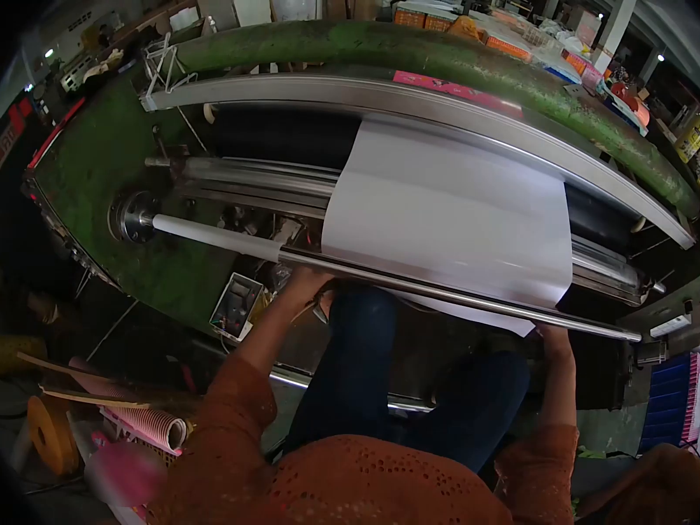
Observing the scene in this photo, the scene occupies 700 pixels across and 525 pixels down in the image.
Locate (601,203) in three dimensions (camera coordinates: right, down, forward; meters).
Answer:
(0.583, -0.144, 0.406)

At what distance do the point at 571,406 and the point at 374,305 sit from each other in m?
0.424

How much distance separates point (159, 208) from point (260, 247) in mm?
333

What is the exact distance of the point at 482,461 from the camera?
392 millimetres

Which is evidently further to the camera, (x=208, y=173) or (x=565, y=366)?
(x=208, y=173)

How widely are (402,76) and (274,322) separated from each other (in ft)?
2.807

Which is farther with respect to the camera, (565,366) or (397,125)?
(397,125)

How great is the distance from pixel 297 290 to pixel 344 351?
0.489 feet

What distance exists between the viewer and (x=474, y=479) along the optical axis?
0.206 meters

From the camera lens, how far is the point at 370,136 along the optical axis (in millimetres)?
484

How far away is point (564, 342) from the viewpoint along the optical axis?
349mm

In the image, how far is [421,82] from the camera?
0.740 m

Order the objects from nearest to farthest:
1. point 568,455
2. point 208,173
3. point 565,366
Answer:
point 568,455, point 565,366, point 208,173

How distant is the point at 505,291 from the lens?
0.412 metres

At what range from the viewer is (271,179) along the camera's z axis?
1.506 ft

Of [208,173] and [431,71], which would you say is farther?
[208,173]

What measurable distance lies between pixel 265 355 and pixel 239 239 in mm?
182

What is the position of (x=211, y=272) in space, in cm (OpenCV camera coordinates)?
(-48.0, 3.3, 84.1)

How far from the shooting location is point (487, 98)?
2.396 feet

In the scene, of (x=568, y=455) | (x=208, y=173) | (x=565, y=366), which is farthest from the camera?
(x=208, y=173)

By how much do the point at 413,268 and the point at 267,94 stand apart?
1.245 feet

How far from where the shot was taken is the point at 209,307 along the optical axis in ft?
2.850

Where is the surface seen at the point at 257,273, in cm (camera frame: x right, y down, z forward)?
(-38.5, 4.4, 107.3)
